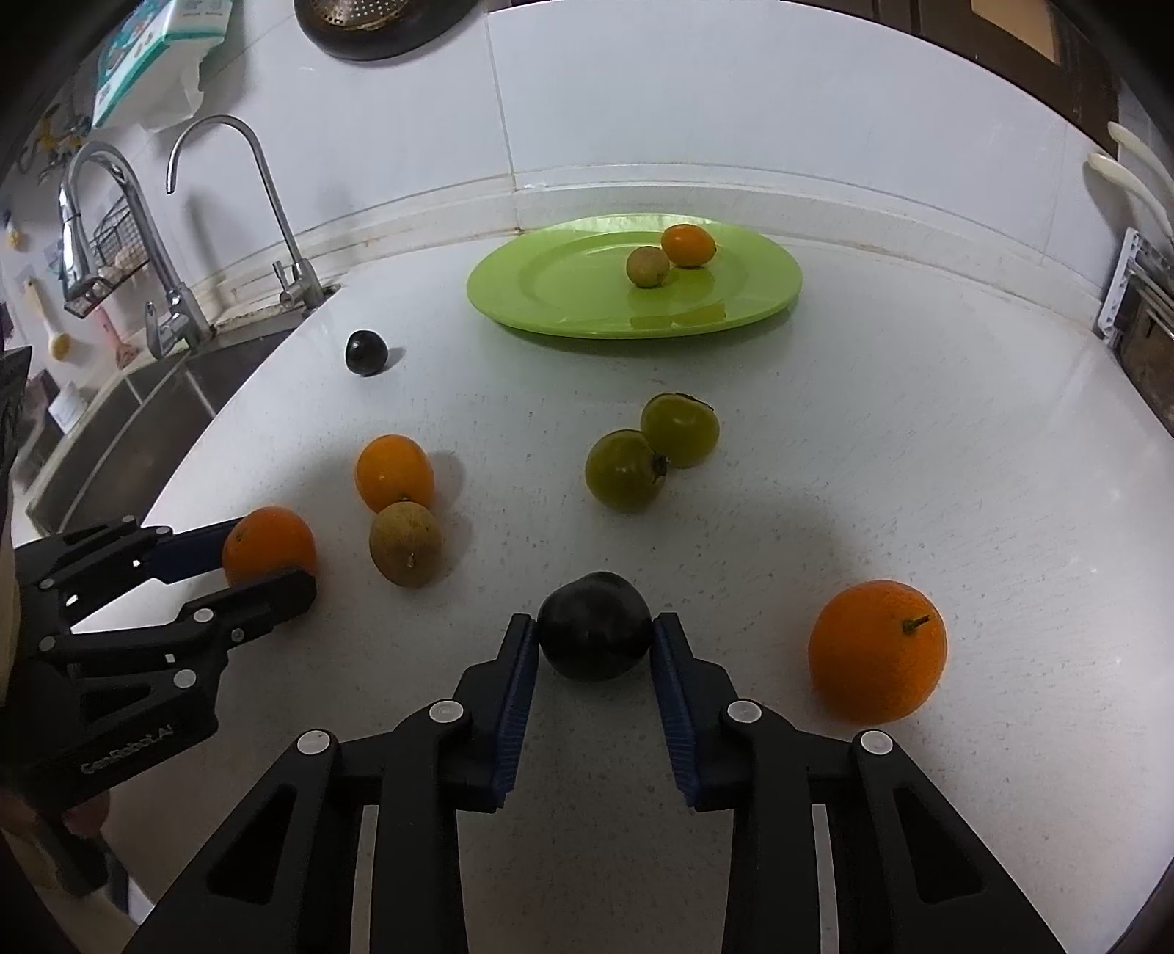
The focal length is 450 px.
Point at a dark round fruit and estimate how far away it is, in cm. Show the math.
Pixel: (596, 621)
Edge pixels: (544, 653), (645, 603)
Span in the image = √((645 − 544)² + (653 − 603)²) = 113 px
Real span ≈ 2.9 cm
Depth = focal length × real span ÷ span in the image = 450 × 2.9 ÷ 113 = 11.5 cm
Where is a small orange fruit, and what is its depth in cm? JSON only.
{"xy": [878, 641], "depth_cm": 8.9}
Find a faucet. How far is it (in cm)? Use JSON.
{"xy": [303, 289], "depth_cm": 35.6}
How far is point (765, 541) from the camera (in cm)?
14.8
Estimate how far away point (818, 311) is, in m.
0.245
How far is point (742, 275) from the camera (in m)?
0.256
